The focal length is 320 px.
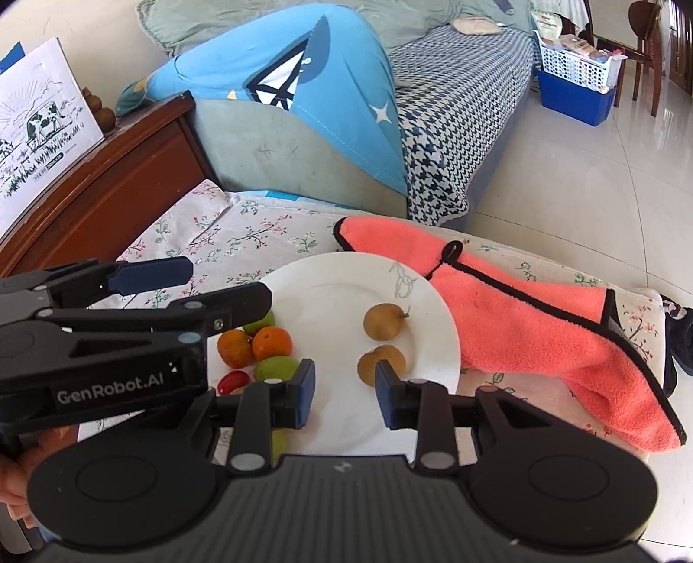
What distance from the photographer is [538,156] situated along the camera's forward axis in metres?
0.930

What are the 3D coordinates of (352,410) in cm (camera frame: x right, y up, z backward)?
(0.7, -8.0, -20.6)

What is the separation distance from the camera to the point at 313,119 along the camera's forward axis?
302mm

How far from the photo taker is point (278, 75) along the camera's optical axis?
0.277 m

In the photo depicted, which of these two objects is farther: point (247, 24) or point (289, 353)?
point (247, 24)

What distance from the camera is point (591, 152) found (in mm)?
889

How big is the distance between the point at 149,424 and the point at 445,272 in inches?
8.56

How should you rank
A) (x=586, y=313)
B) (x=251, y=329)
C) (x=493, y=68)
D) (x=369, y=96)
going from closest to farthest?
(x=586, y=313) → (x=251, y=329) → (x=369, y=96) → (x=493, y=68)

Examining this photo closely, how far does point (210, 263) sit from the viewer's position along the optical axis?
362mm

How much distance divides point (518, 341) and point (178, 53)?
772 mm

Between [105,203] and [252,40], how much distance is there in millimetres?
280

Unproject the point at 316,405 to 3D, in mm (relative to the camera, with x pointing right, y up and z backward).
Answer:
(-17, -79, -215)

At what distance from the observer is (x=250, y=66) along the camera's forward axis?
0.929 feet

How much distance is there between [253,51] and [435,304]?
0.316 metres

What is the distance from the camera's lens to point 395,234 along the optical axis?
284 millimetres

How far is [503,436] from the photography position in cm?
6.1

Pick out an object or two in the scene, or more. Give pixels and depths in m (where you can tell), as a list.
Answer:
- printed carton (39, 117)
- blue cushion (303, 99): 0.288 m
- stem (406, 314): 0.235 m
- white plate (329, 277): 0.280 m
- dark wooden cabinet (108, 182): 0.332 m
- coral towel (520, 320): 0.183 m

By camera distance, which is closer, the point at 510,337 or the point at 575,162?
the point at 510,337
